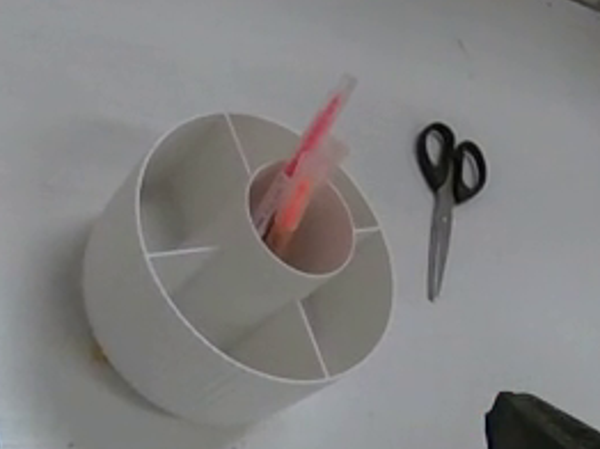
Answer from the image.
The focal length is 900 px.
Query: depth check: the spot at (459, 392) beyond the spot at (431, 156)? Yes or no?
Result: no
Query: Estimate the camera's range to the spot at (456, 319).
Result: around 62.9 cm
Query: how far away is the spot at (575, 310) from the camera in this shot
Result: around 71.3 cm
Query: Camera-to-spot at (452, 195) range?
Result: around 68.5 cm
Query: Quick one: depth of the spot at (429, 376)?
Result: around 58.7 cm
